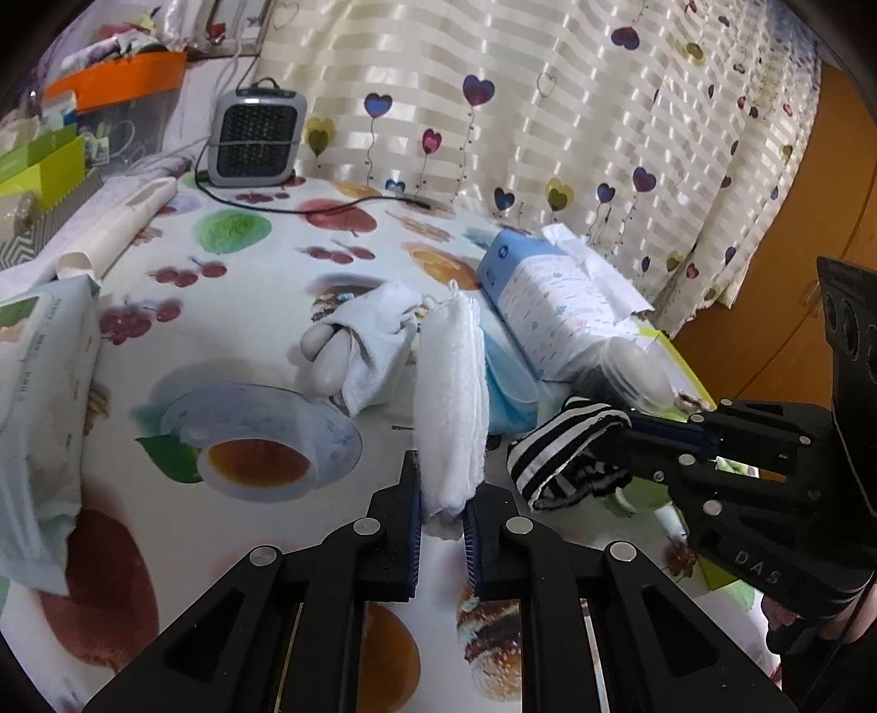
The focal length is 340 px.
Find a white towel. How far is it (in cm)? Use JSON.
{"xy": [452, 414], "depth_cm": 10.6}
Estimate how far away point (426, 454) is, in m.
0.103
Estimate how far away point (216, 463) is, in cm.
13.2
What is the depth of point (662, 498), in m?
0.174
